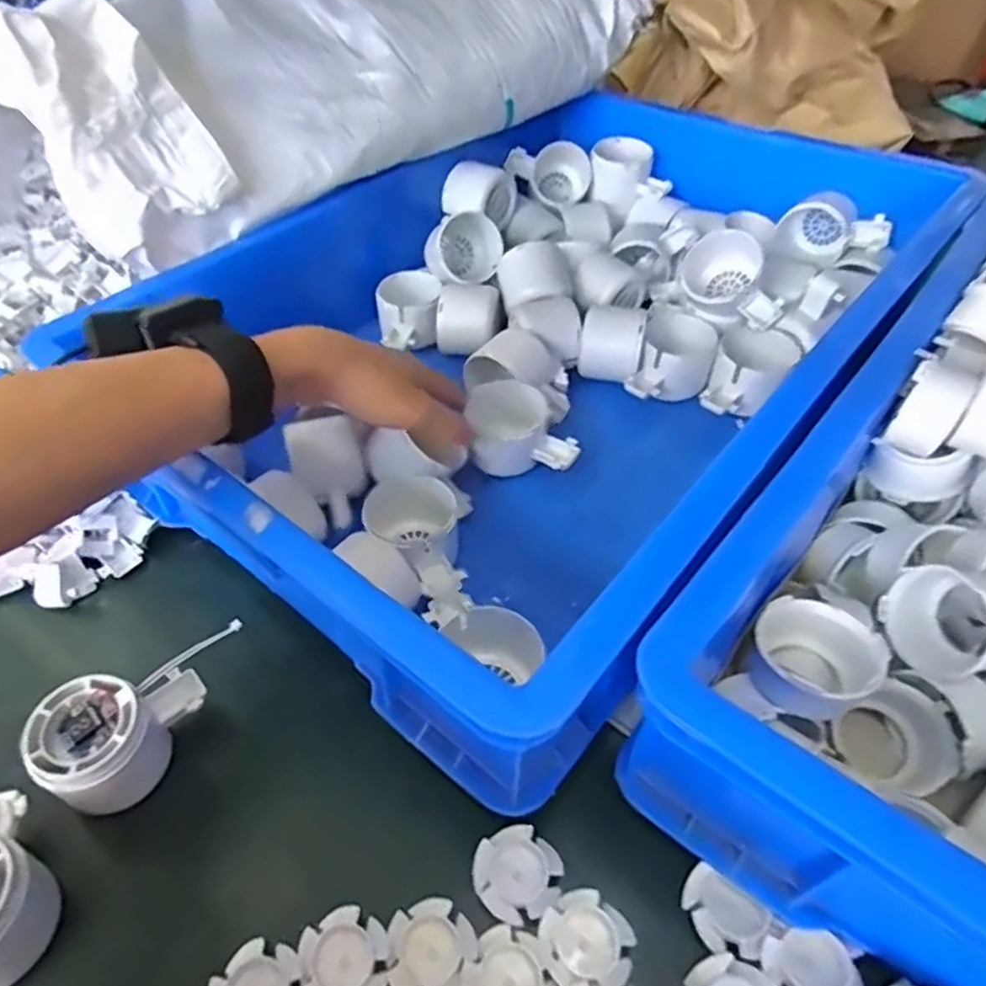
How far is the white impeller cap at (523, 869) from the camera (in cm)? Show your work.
Opposite edges: (519, 824), (519, 927)
True span ≈ 5.0 cm
Apparent span = 927 − 824 = 103 px
Focal length ≈ 670 px
Distance from the camera = focal length × true span ÷ apparent span = 670 × 5.0 ÷ 103 = 32.5 cm
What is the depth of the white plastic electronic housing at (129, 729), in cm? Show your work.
Opposite edges: (30, 778), (240, 621)
True span ≈ 14.2 cm
Apparent span = √((240 − 30)² + (778 − 621)²) = 262 px
Distance from the camera = focal length × true span ÷ apparent span = 670 × 14.2 ÷ 262 = 36.3 cm
